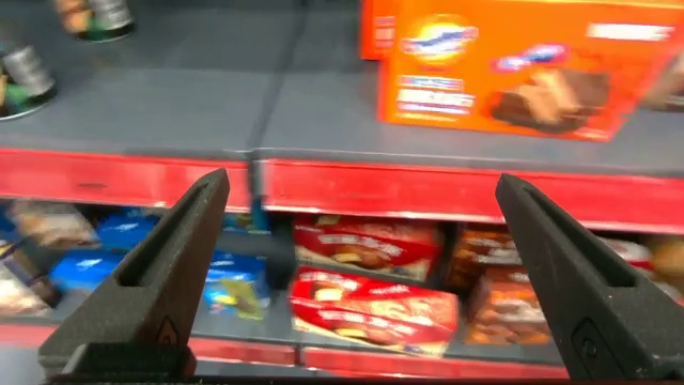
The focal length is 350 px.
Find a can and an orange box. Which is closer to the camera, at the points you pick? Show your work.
Can: at (96, 19), depth ~ 37.5 cm
Orange box: at (532, 67), depth ~ 23.1 cm
Comparison: 23.1 < 37.5
Closer: orange box
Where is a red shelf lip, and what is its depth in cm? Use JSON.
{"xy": [616, 202], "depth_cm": 25.1}
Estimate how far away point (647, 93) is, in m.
0.296
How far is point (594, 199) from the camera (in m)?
0.250
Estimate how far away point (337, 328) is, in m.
0.531
